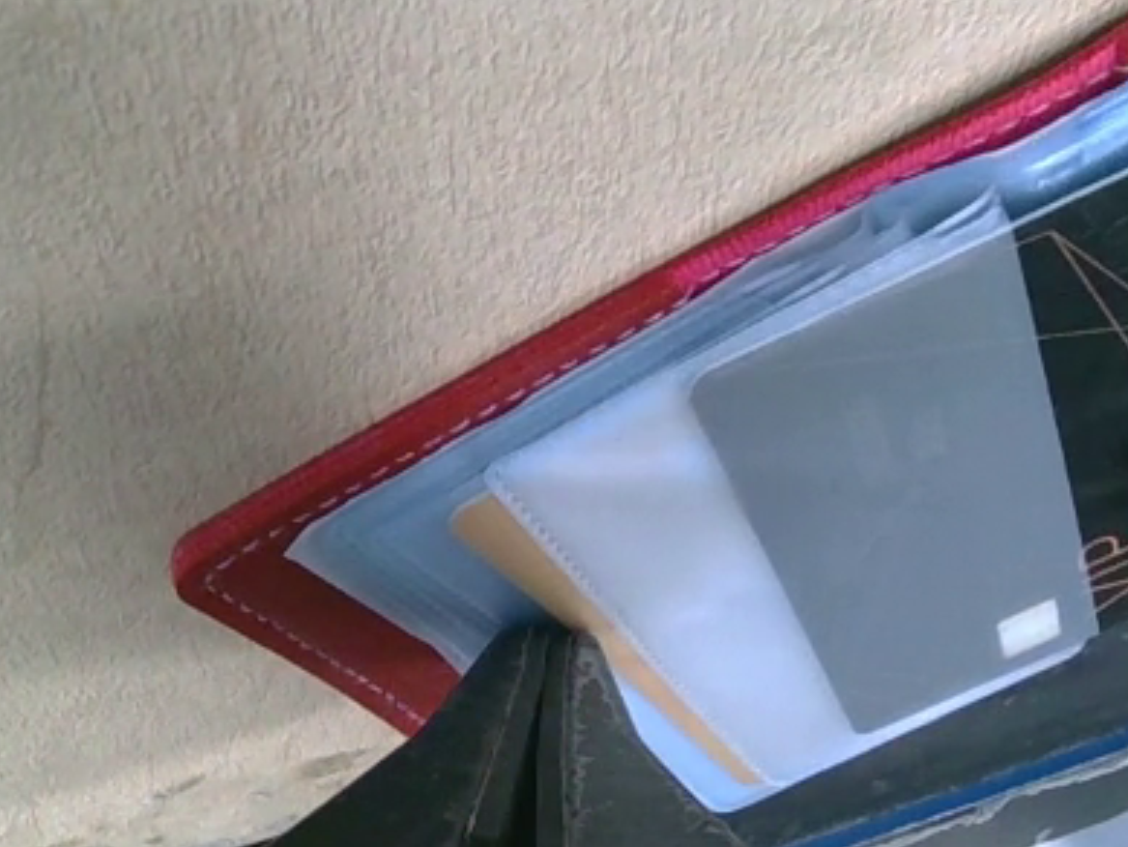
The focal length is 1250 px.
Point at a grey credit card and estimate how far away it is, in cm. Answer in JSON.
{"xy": [877, 419], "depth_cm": 13.0}
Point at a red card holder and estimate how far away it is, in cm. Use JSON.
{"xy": [262, 596], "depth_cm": 12.8}
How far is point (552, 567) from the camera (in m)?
0.135
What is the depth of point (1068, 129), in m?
0.113
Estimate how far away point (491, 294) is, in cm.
11.1
